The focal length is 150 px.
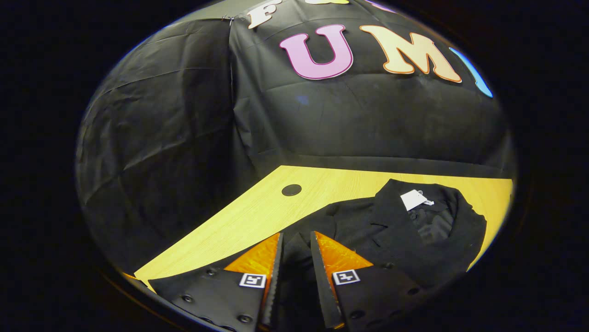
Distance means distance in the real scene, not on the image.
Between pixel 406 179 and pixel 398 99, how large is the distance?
0.310 metres

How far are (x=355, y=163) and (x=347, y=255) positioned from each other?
0.511 metres

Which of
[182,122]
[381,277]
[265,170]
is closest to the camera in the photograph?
[381,277]

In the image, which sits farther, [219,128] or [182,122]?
[219,128]

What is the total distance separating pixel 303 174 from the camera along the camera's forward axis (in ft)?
1.292

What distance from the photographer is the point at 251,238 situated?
8.97 inches

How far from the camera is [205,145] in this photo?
1.819 ft

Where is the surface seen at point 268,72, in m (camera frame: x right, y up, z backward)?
(-0.096, 0.523, -0.493)

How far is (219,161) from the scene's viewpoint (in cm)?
63.3

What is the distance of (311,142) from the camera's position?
0.596 metres

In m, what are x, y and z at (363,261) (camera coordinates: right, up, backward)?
(0.049, -0.062, -0.080)

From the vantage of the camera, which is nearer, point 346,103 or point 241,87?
point 346,103

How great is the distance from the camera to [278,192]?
34.1cm

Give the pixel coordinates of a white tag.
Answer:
(412,199)

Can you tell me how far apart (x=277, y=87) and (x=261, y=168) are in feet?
1.561

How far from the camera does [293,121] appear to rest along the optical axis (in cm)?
58.5

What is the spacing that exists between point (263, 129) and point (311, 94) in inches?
11.55

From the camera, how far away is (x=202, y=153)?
0.547m
